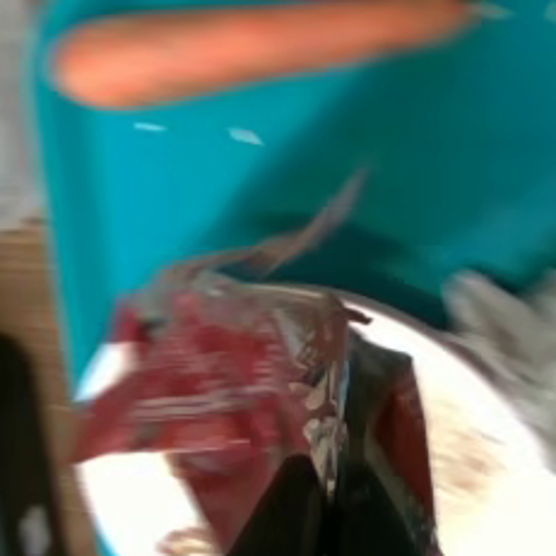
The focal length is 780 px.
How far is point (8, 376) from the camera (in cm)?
31.9
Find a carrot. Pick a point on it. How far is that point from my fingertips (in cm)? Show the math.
Where the fingertips would meet: at (321, 495), depth ~ 9.5 cm
Carrot: at (148, 58), depth ~ 23.0 cm
Forward = object depth - fingertip depth = 23.0 - 9.5 = 13.5 cm
Right of the fingertips ~ -5.2 cm
Down from the fingertips ~ -8.1 cm
Distance = sqrt(forward**2 + right**2 + down**2) = sqrt(13.5**2 + (-5.2)**2 + (-8.1)**2) = 16.6 cm
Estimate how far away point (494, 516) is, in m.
0.268
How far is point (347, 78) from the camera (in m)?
0.236
